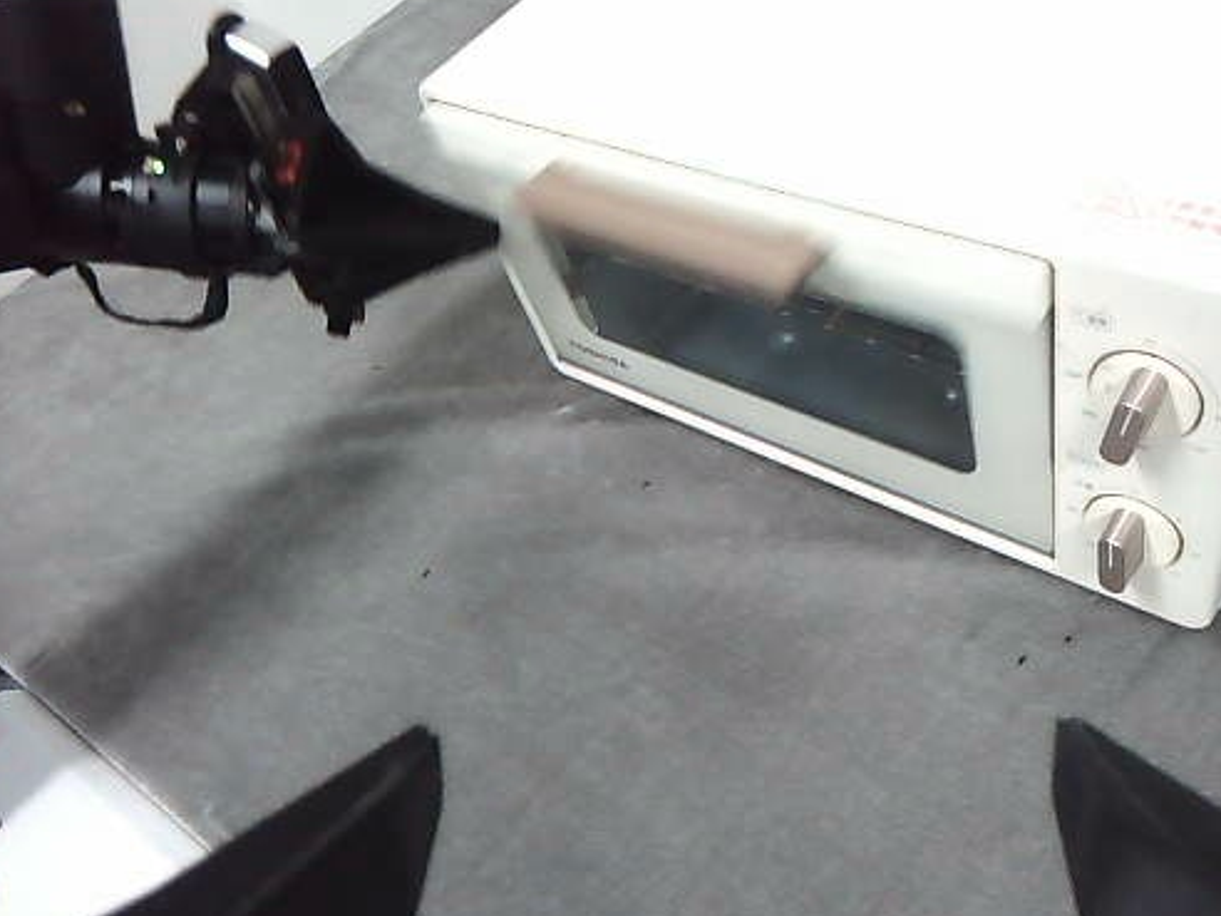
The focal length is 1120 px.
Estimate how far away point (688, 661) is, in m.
0.515
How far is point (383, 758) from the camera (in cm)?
11.1
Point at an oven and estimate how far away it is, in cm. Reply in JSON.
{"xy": [971, 70], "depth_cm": 40.7}
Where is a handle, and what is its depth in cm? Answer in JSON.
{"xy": [668, 232], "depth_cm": 41.6}
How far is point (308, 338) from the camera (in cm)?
72.1
